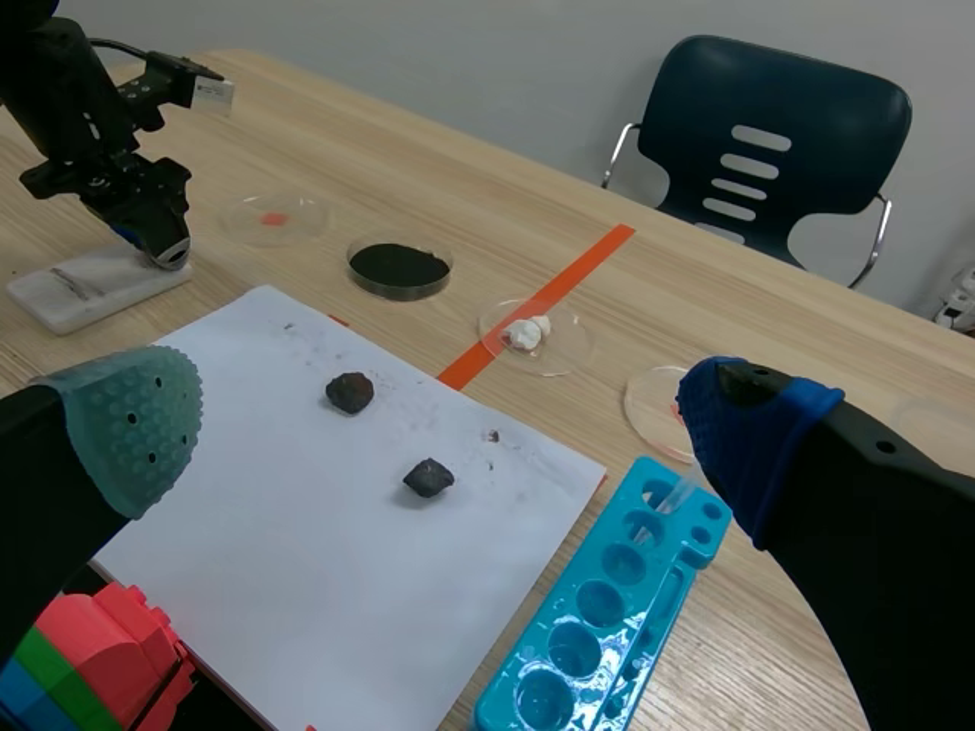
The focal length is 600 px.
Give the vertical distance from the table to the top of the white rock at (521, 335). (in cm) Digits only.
1.5
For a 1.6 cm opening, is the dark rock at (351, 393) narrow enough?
no
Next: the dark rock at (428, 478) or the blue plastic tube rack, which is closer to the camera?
blue plastic tube rack
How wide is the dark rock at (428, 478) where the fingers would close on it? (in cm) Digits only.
2.1
